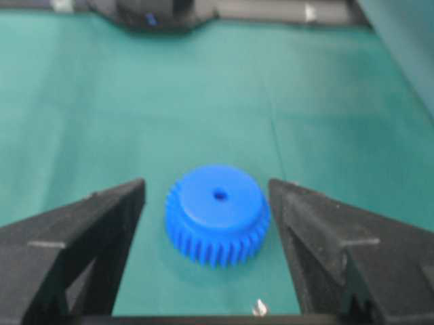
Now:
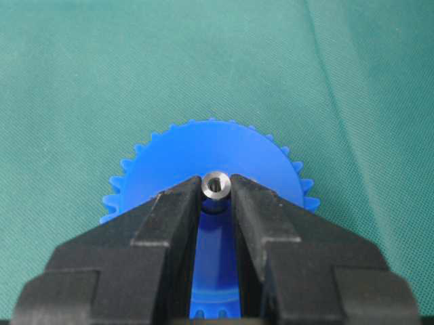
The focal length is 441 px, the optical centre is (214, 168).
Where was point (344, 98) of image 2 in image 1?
[294, 175]
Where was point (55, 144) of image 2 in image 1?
[147, 178]
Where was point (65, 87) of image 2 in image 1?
[153, 154]
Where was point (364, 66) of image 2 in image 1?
[306, 163]
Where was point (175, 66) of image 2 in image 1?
[209, 152]
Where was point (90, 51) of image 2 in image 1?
[167, 140]
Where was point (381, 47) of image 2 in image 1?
[316, 155]
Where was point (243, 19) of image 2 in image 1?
[246, 135]
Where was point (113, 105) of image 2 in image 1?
[177, 165]
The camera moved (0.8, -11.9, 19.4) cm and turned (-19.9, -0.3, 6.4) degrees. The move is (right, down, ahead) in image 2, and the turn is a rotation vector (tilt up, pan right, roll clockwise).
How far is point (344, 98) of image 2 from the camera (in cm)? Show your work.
In image 1: (294, 175)
Lens distortion: small
Corrected for the turn = (294, 175) rotated by (19.9, 0.3, -6.4) degrees = (293, 6)
Shift in y = 6 − 98 = -92 px
Pixels from centre = 6 − 168 = -162 px
Depth = (focal length × move down − pixels from centre × move ahead) ÷ shift = (441 × (-11.9) − (-162) × 19.4) ÷ (-92) = (-5247.9 − (-3142.8)) ÷ (-92) = -2105.1 ÷ (-92) = 22.9 cm
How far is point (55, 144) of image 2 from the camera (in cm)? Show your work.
In image 1: (147, 178)
Lens distortion: small
Corrected for the turn = (147, 178) rotated by (19.9, 0.3, -6.4) degrees = (139, 28)
Shift in y = 28 − 144 = -116 px
Pixels from centre = 28 − 168 = -140 px
Depth = (focal length × move down − pixels from centre × move ahead) ÷ shift = (441 × (-11.9) − (-140) × 19.4) ÷ (-116) = (-5247.9 − (-2716)) ÷ (-116) = -2531.9 ÷ (-116) = 21.8 cm
